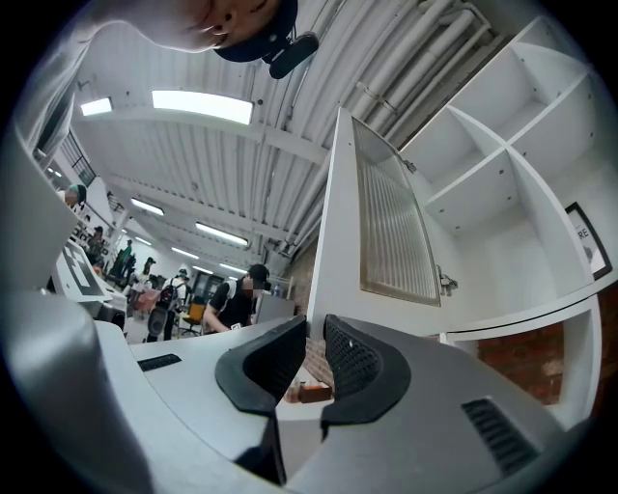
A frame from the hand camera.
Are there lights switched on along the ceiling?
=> Yes, several ceiling lights are on.
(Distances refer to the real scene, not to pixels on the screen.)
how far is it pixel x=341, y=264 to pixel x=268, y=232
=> 292.4 cm
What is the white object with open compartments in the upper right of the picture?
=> A shelving unit
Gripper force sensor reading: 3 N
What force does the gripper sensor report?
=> 3 N
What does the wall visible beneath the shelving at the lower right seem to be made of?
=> Red brick
